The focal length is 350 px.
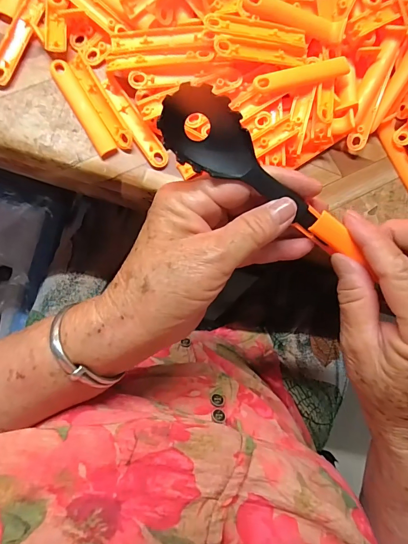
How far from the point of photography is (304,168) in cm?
27.4

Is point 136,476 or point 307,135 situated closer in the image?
point 136,476

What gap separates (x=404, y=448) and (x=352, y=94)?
0.823 ft

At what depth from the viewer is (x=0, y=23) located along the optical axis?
24.8 cm

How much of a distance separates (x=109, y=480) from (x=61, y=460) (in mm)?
27

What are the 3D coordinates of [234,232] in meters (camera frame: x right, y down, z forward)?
(0.016, -0.021, 0.185)

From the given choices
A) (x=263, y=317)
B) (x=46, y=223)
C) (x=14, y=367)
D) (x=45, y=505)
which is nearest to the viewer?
(x=45, y=505)

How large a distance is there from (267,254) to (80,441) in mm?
150

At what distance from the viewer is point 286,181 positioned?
0.20m

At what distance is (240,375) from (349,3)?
0.33m

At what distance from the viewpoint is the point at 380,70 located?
0.27 metres

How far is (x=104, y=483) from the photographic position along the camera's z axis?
0.614 feet

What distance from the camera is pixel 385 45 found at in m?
0.26

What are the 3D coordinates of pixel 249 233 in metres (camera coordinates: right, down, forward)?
(0.024, -0.020, 0.186)

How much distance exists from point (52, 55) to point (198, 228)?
0.599 feet

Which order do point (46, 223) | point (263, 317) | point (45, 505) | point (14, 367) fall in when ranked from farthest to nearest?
point (46, 223) → point (263, 317) → point (14, 367) → point (45, 505)

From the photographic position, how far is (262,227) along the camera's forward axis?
18.9 centimetres

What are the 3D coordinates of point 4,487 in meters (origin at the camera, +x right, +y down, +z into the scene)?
(-0.096, 0.104, 0.174)

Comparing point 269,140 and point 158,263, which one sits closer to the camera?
point 158,263

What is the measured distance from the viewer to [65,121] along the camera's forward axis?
25.4cm

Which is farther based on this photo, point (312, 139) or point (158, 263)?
point (312, 139)

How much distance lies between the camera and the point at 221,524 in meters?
0.20

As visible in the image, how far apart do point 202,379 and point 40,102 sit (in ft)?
0.80
